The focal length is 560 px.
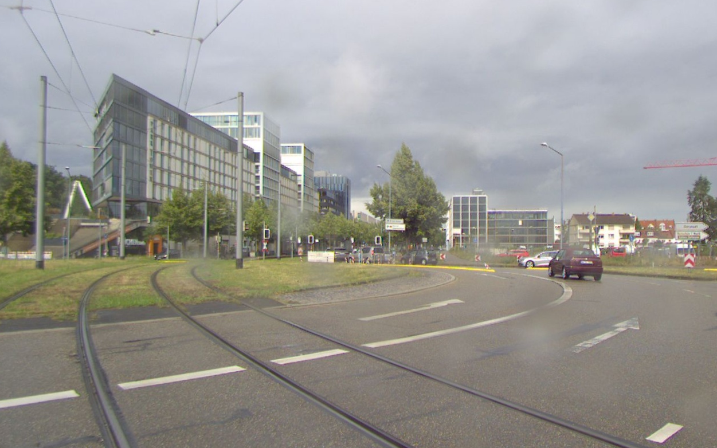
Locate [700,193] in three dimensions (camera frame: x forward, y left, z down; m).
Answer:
(31.14, -19.77, -1.68)

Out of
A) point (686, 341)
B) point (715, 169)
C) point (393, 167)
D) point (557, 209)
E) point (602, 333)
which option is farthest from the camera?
point (393, 167)

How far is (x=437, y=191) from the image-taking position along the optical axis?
74884 millimetres

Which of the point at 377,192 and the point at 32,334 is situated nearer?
the point at 32,334

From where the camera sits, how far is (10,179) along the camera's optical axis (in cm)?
6424

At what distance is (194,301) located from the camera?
41.7ft

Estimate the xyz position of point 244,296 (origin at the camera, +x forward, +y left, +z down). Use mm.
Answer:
(13850, 2714, 1680)

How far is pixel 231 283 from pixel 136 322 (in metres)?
7.70

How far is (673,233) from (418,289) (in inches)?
891

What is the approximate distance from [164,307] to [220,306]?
112 centimetres

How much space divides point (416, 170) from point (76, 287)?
59.3 meters

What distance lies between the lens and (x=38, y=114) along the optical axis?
2725 centimetres

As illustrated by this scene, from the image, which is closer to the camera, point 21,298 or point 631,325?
point 631,325

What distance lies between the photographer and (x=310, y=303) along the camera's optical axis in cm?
1287

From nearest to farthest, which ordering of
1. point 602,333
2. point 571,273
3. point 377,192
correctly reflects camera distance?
point 602,333
point 571,273
point 377,192

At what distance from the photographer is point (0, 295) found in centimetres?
1400

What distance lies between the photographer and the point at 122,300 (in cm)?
1227

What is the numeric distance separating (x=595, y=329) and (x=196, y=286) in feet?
36.9

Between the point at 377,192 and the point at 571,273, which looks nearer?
the point at 571,273

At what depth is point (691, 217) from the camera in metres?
31.6

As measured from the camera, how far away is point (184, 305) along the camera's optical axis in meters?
12.3

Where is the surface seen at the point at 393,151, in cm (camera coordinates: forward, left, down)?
(7563, -483, -932)

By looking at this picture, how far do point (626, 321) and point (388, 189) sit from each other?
62593 millimetres
